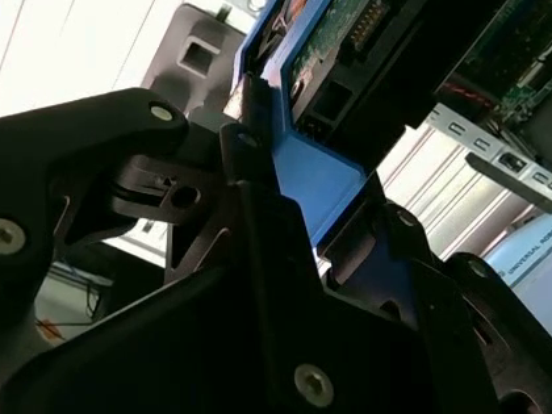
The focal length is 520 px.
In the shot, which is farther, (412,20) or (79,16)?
(79,16)

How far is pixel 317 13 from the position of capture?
0.491ft

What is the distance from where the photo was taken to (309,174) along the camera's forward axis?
0.132 m

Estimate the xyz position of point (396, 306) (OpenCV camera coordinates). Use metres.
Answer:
(0.024, 0.019, 0.104)

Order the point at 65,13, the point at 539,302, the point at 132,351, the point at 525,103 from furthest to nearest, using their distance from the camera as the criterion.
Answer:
the point at 539,302 > the point at 525,103 > the point at 65,13 > the point at 132,351

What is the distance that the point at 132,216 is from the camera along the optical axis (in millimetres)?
107

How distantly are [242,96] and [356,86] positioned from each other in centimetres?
3.7

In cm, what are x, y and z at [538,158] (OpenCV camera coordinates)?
(20.3, -3.8, 40.4)

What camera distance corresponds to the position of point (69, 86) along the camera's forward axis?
49.4 cm

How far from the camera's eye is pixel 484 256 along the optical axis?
573 millimetres

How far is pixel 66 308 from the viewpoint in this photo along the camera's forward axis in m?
1.600

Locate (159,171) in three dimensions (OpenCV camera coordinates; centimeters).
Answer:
(-2.3, -0.7, 10.4)

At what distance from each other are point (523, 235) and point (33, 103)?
0.522 m

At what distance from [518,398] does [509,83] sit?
0.364 meters

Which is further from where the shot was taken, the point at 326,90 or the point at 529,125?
the point at 529,125

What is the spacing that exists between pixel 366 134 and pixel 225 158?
0.042 meters

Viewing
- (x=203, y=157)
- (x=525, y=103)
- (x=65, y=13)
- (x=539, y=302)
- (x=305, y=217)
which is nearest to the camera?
(x=203, y=157)

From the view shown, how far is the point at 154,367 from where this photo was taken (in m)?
0.066

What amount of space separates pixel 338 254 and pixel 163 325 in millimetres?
70

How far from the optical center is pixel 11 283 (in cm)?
6.4

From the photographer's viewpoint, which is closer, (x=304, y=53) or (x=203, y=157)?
(x=203, y=157)

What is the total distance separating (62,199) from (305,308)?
46 millimetres

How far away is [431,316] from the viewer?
9.3 cm
